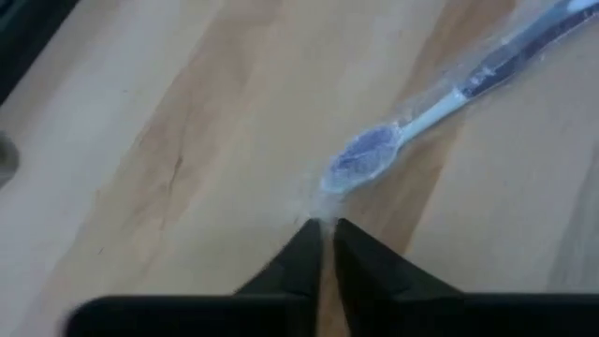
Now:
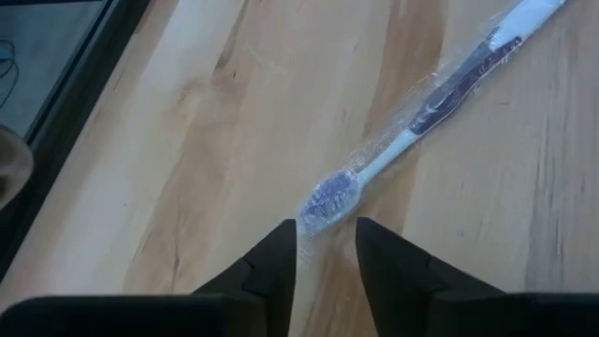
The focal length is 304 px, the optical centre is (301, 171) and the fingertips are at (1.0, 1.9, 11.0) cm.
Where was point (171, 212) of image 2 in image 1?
[180, 107]
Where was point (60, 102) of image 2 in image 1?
out of view
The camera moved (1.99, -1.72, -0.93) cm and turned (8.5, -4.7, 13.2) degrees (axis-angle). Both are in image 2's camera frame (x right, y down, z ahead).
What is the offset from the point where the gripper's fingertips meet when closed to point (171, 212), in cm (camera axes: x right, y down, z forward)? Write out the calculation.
Same point in image 1: (180, 107)
Lens distortion: small
Without the rotation = (180, 107) rotated by (-8.5, 4.7, -13.2) degrees = (203, 179)
Shift in y = 179 - 212 = -33 px
Pixels from centre = 179 - 171 = 8 px
Depth = (focal length * move down - pixels from centre * move ahead) / shift = (304 * (-1.72) - 8 * (-0.93)) / (-33) = (-522.88 - (-7.44)) / (-33) = -515.44 / (-33) = 15.6 cm
Right of the camera = (x - centre x) * depth / focal length = (171 - 301) * 15.6 / 304 = -6.7 cm
Down from the camera = (y - centre y) * depth / focal length = (212 - 171) * 15.6 / 304 = 2.1 cm
From the fingertips = (right, down, depth) - fingertips = (-6.7, 2.1, 15.6) - (1.0, 1.9, 11.0) = (-7.7, 0.2, 4.6) cm
Is that point where the fingertips would close? no
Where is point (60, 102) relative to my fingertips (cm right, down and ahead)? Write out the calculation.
Same point in image 1: out of view, so can't triangulate
Depth by eye ~ 20.4 cm
Right of the camera ~ -16.4 cm
Down from the camera ~ -4.7 cm
From the fingertips = (right, down, depth) - fingertips = (-16.4, -4.7, 20.4) - (1.0, 1.9, 11.0) = (-17.4, -6.6, 9.4) cm
Is that point where the fingertips would close? no
